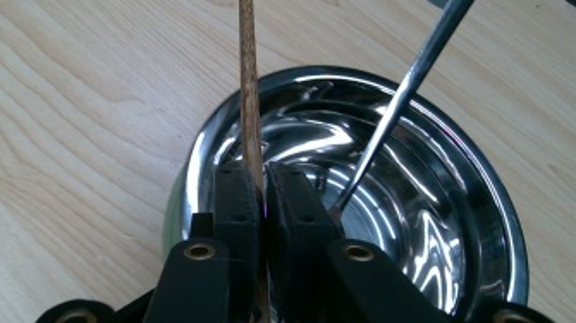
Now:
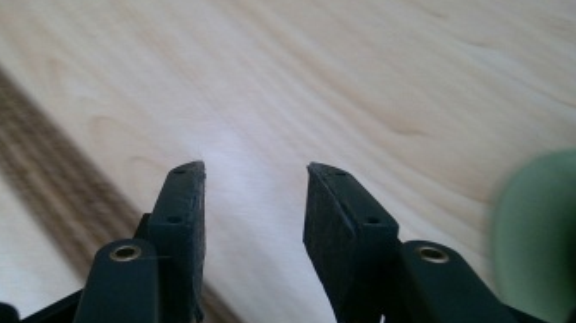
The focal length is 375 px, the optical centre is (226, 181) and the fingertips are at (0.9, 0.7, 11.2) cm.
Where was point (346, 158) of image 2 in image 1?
[47, 129]
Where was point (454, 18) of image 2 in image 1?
out of view
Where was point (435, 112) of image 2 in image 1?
[156, 76]
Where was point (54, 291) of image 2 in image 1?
out of view
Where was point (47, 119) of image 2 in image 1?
out of view
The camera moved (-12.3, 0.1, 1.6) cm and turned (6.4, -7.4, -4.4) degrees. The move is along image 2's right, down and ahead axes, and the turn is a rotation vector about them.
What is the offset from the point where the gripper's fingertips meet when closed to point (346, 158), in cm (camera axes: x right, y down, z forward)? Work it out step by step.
Same point in image 1: (47, 129)
Lens distortion: small
With the camera's turn undone = (47, 129) rotated by (-6.4, 7.4, 4.4) degrees = (107, 162)
Disparity in x = 107 - 346 = -239 px
Pixels from centre = 107 - 226 = -119 px
Depth = (focal length * move right - pixels from centre * move ahead) / disparity = (375 * (-12.3) - (-119) * 1.6) / (-239) = (-4612.5 - (-190.4)) / (-239) = -4422.1 / (-239) = 18.5 cm
Right of the camera = (x - centre x) * depth / focal length = (346 - 226) * 18.5 / 375 = 5.9 cm
Down from the camera = (y - centre y) * depth / focal length = (158 - 181) * 18.5 / 375 = -1.1 cm
From the fingertips = (right, down, depth) - fingertips = (5.9, -1.1, 18.5) - (0.9, 0.7, 11.2) = (5.0, -1.8, 7.3) cm
If I closed now, would that point be between the fingertips? no
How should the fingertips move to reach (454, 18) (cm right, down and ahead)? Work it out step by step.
Same point in image 1: out of view, so can't triangulate
Depth ≈ 24.8 cm
Right of the camera ≈ 15.3 cm
Down from the camera ≈ -11.0 cm
From the fingertips = (right, down, depth) - fingertips = (15.3, -11.0, 24.8) - (0.9, 0.7, 11.2) = (14.4, -11.7, 13.6) cm
If I closed now, would that point be between the fingertips? no
